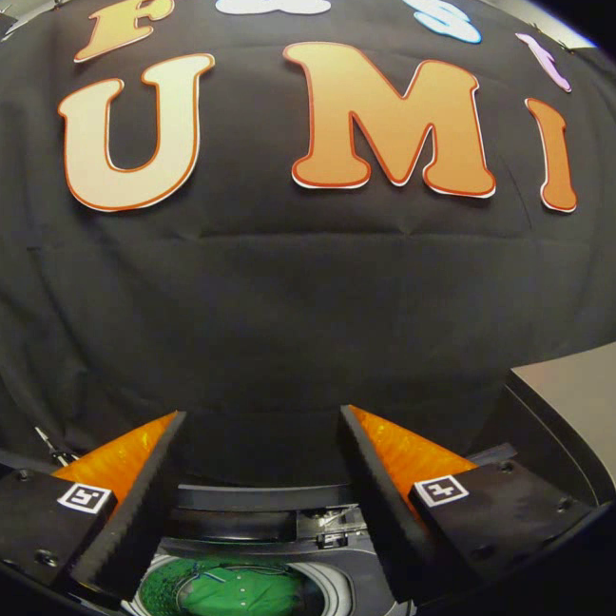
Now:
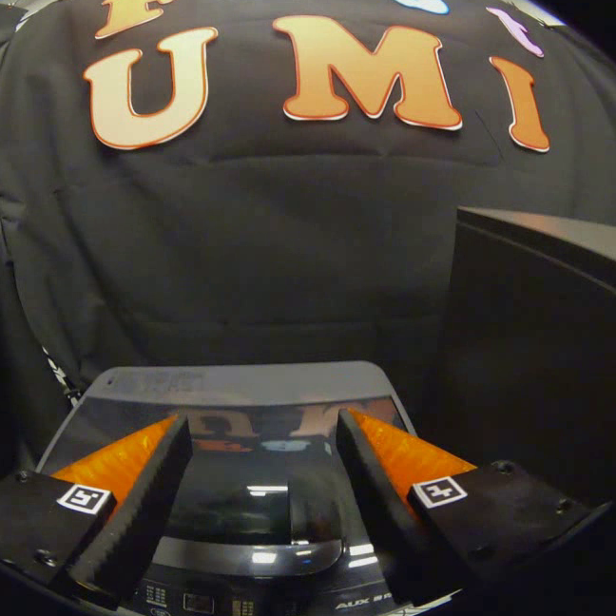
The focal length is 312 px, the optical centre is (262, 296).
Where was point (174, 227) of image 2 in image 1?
[159, 308]
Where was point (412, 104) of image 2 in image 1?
[444, 166]
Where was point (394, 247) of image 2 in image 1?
[406, 336]
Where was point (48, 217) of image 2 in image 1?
[21, 278]
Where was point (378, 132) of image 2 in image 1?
[402, 204]
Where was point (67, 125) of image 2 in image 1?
[39, 168]
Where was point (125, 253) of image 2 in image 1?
[105, 328]
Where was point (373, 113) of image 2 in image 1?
[399, 180]
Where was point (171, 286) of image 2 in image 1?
[158, 368]
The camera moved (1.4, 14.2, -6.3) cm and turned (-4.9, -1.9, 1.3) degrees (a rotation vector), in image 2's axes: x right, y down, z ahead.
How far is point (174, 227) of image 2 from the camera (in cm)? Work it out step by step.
Match in image 1: (159, 308)
Lens distortion: too large to triangulate
Estimated depth ≈ 59.7 cm
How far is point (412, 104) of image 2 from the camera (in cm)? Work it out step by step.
Match in image 1: (444, 166)
Lens distortion: too large to triangulate
Estimated depth ≈ 43.3 cm
